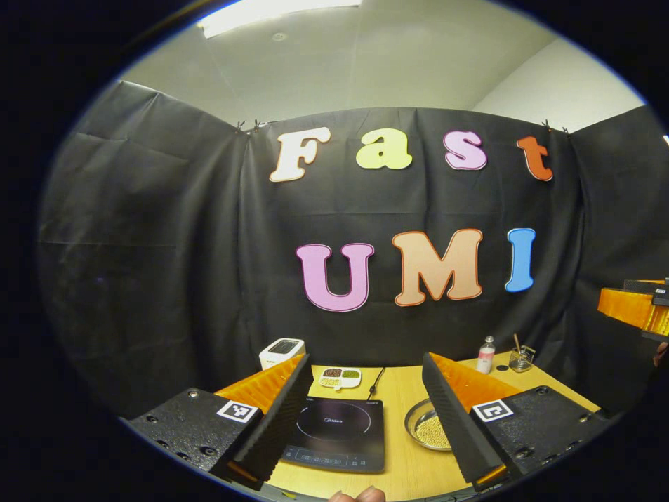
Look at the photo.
Work out how far the spot at pixel 363,295 is from the camera's viewpoint.
(A) 164.8 centimetres
(B) 42.4 centimetres
(C) 83.6 centimetres
(D) 324.8 centimetres
(C) 83.6 centimetres
The spot at pixel 449,207 vs the spot at pixel 339,106: is the first one farther from the camera?
(A) Yes
(B) No
(B) No
Where along the depth axis is the spot at pixel 429,200, counting from the camera?
(A) 39.0 centimetres
(B) 79.6 centimetres
(C) 332.1 centimetres
(D) 162.6 centimetres
(B) 79.6 centimetres
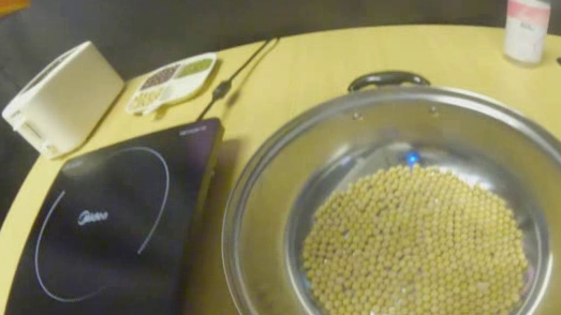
Work out how far the pot at 417,249 is from the camera's viewpoint.
(A) 26.4 centimetres
(B) 18.4 centimetres
(A) 26.4 centimetres
The spot at pixel 408,153 vs the spot at pixel 347,72: is the first one farther from the camera?
(A) Yes
(B) No
(B) No
Where along the depth axis is the induction cooktop at 103,270, counting from the camera?
(A) 27.0 centimetres
(B) 44.9 centimetres
(A) 27.0 centimetres
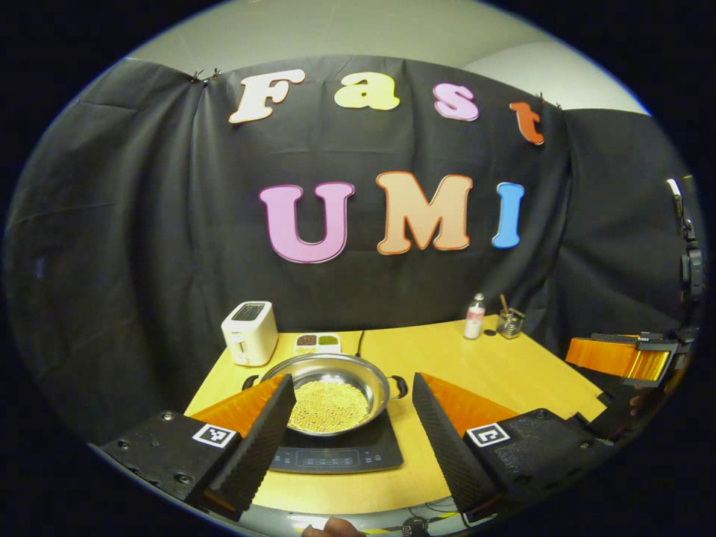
Work out how far the spot at pixel 364,439 is from the camera's viewpoint.
(A) 25.4 centimetres
(B) 36.2 centimetres
(B) 36.2 centimetres
The bottle at 473,316 vs the white toaster at 250,333: is the first one farther from the camera?
(A) Yes
(B) No
(A) Yes
Where along the depth axis is the spot at pixel 388,349, counting from the camera?
(A) 77.1 centimetres
(B) 126.8 centimetres
(C) 343.1 centimetres
(D) 208.6 centimetres
(A) 77.1 centimetres
